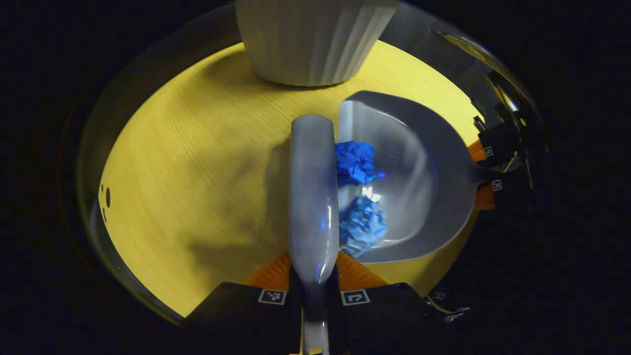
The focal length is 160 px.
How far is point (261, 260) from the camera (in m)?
0.14
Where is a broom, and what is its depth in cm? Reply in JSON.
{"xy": [314, 187], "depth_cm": 10.9}
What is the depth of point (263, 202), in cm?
15.0
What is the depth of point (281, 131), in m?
0.17
